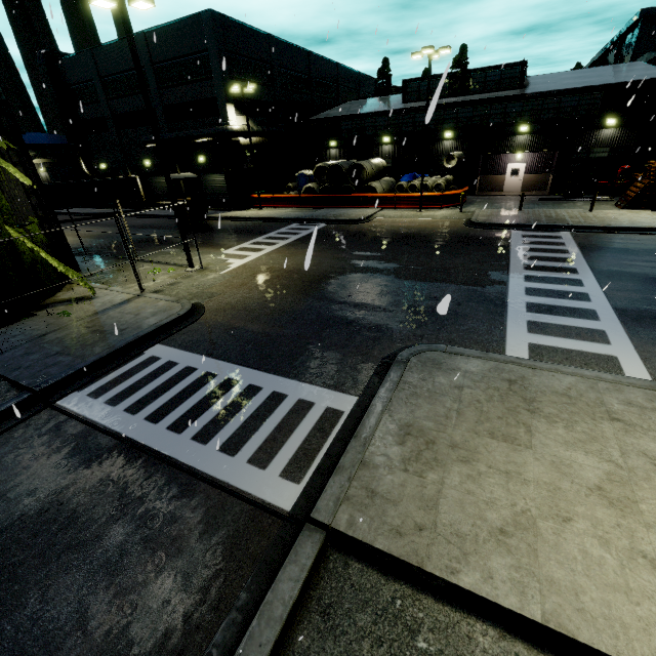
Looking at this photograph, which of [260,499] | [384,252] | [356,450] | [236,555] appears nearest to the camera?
[236,555]

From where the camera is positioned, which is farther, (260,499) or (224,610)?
(260,499)

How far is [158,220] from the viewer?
3108cm

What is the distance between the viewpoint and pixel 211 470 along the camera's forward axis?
5785 mm

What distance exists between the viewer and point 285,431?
651cm

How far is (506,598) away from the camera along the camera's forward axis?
3.71m

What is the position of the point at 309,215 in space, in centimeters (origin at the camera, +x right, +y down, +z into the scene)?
(-155, -915, 2675)

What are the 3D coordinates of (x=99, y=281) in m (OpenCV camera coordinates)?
(-10.70, -2.19, 15.39)

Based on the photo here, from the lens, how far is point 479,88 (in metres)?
30.6

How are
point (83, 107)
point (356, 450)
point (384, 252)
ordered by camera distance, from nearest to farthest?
point (356, 450)
point (384, 252)
point (83, 107)

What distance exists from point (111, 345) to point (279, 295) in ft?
18.8

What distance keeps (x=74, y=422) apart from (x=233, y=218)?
24.8 m

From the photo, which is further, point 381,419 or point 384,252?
point 384,252

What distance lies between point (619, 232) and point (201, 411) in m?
22.0

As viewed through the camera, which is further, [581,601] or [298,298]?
[298,298]

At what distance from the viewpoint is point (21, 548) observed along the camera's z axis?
4797 millimetres

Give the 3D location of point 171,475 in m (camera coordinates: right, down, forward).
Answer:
(-2.75, 2.58, 5.76)

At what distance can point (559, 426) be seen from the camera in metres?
5.82

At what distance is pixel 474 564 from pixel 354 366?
482 cm

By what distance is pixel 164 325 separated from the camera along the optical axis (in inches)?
415

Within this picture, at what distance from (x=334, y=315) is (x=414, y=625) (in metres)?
8.12

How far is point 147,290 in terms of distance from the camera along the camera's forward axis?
13.9 m

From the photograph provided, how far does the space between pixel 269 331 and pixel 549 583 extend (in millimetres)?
8285
